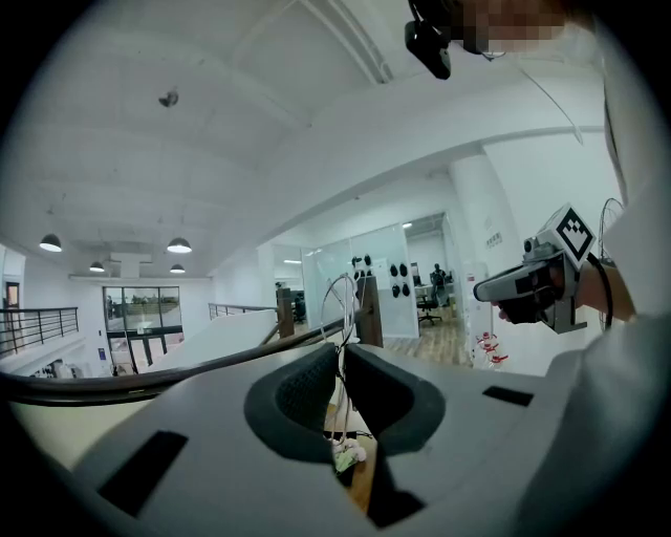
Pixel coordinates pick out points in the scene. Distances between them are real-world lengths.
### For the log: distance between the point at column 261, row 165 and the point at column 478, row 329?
438 centimeters

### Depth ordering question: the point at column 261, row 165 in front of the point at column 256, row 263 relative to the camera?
yep

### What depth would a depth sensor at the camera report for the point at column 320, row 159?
171 centimeters

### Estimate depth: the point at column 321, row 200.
168 centimeters

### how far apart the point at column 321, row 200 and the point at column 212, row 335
200 centimeters

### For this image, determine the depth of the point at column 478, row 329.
156 centimeters

